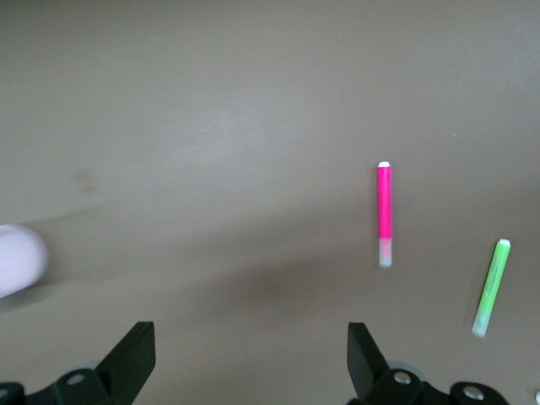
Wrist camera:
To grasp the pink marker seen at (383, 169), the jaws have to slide right.
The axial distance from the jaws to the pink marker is 25.1 centimeters.
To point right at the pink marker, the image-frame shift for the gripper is up.
